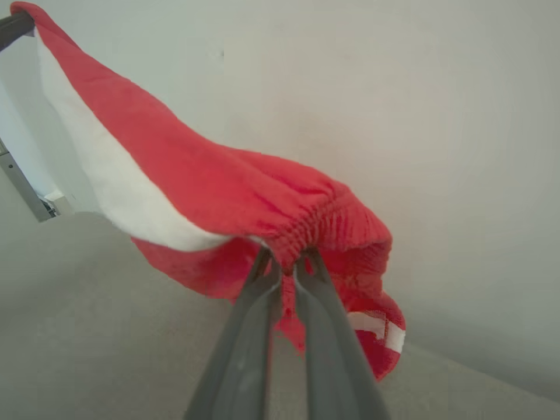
**How far off is the spot at pixel (464, 297) from whoever took this picture? Tell me briefly.**
Maybe 34.5 cm.

**How far off is the spot at pixel (364, 51) from whoever took this picture? Tell me briefly.**
Maybe 31.0 cm.

**How far off is the spot at pixel (506, 139) from whoever took this picture? Tell me briefly.**
Maybe 26.2 cm.

**How far off is the spot at pixel (158, 405) from whoever took this picture? Tell me briefly.**
Maybe 23.5 cm.

